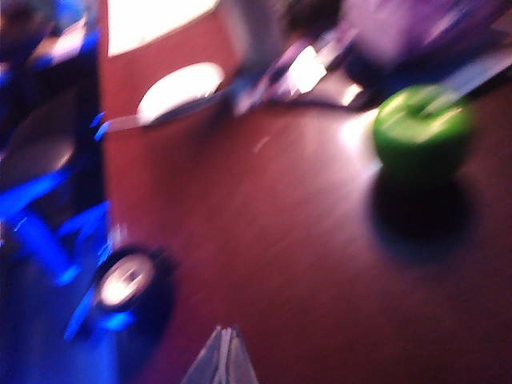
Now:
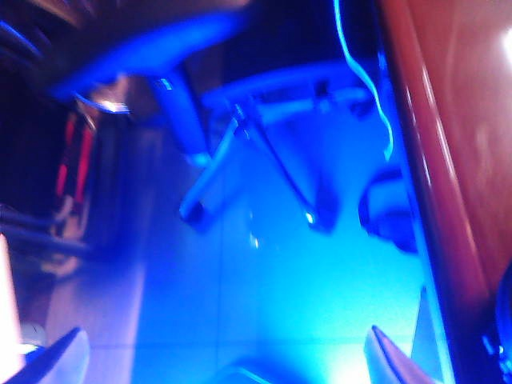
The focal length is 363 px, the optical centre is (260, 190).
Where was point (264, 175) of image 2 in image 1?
hidden
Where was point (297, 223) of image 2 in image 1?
hidden
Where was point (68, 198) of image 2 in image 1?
out of view
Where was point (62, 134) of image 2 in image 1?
out of view
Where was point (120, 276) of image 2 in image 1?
out of view
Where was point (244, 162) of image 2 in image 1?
hidden
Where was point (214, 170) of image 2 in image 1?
hidden
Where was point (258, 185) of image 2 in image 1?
hidden
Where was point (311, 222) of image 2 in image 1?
hidden
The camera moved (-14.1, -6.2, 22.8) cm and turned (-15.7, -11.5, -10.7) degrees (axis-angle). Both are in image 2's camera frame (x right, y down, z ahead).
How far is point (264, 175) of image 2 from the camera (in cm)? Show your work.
Same point in image 1: hidden, so can't triangulate
Depth: about 111.2 cm
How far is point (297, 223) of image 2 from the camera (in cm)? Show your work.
Same point in image 1: hidden, so can't triangulate
Depth: about 101.0 cm
